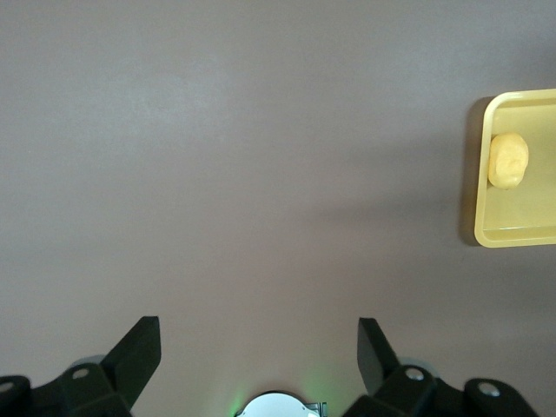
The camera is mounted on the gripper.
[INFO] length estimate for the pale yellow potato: 9.1cm
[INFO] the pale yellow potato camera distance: 53.9cm
